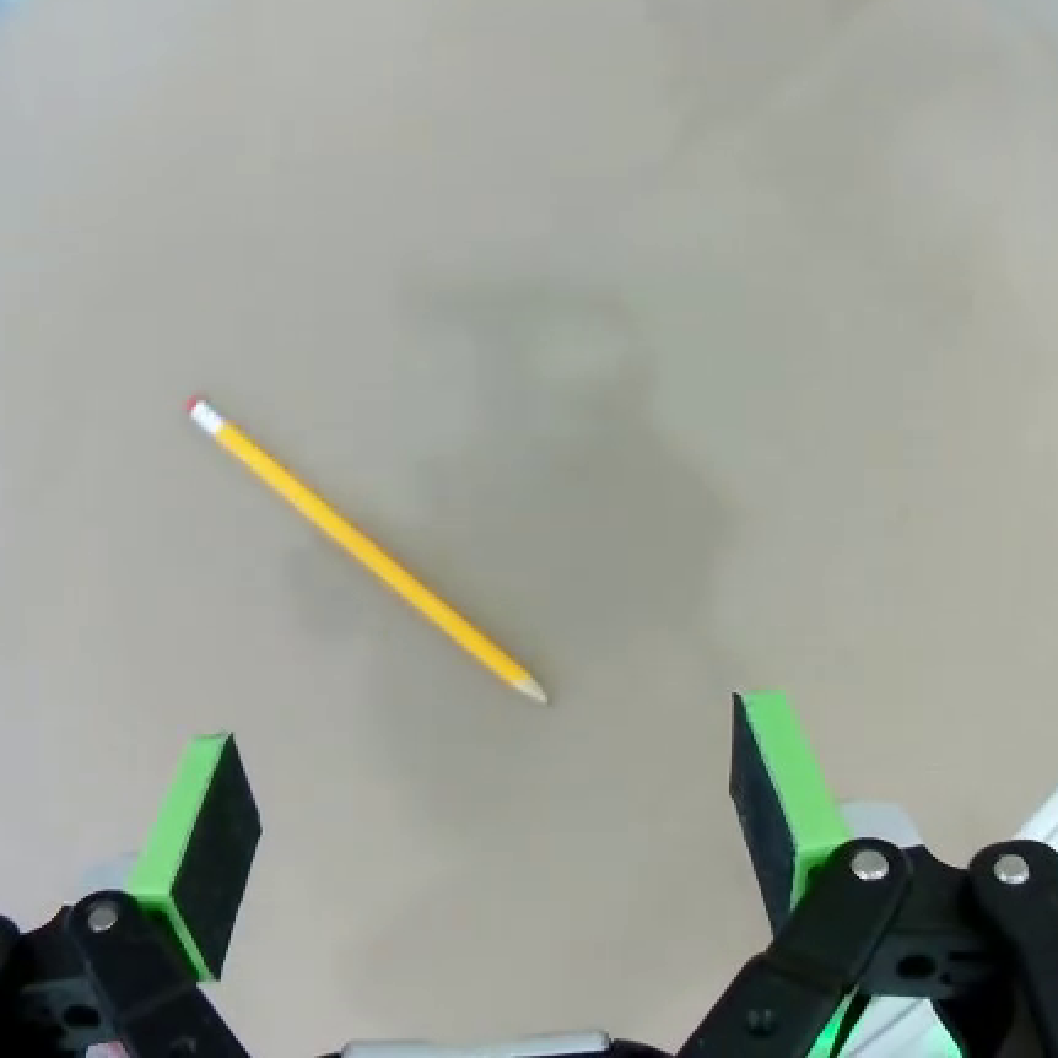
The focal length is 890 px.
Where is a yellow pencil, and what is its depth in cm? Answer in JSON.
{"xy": [207, 418], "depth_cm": 34.1}
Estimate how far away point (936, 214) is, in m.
0.310
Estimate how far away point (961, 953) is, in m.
0.084
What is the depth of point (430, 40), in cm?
32.1
